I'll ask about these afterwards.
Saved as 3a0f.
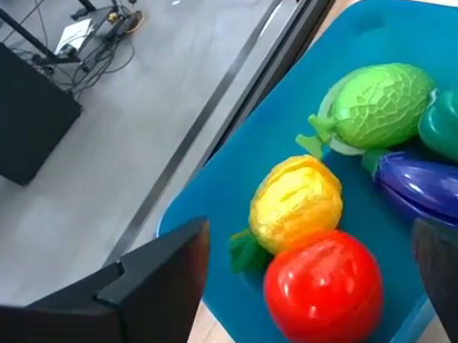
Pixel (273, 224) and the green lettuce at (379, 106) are 3.4 inches apart.
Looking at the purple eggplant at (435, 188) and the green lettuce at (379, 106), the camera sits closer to the purple eggplant.
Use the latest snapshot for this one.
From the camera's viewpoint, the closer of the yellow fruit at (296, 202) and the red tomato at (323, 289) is the red tomato.
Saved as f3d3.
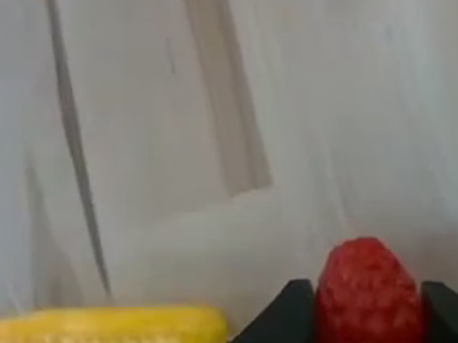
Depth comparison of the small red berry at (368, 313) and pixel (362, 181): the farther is pixel (362, 181).
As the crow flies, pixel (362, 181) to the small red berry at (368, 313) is 1.5 inches.
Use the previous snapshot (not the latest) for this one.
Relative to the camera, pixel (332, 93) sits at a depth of 8.3 inches.
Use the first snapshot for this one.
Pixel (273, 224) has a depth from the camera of 7.6 inches.
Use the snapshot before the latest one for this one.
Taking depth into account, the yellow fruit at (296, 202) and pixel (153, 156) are 65.9 inches apart.
